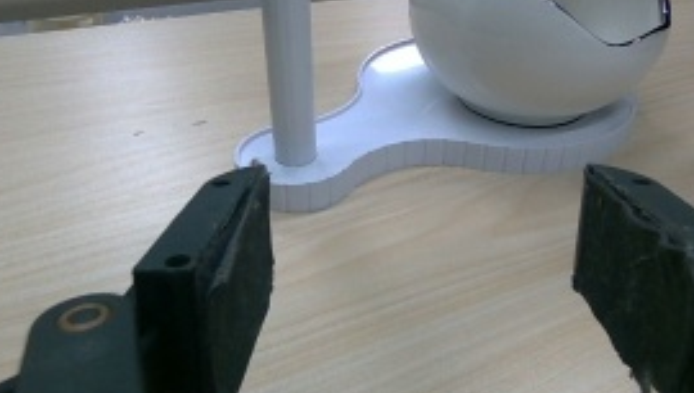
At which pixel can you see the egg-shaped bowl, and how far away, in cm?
(533, 11), 23.2 centimeters
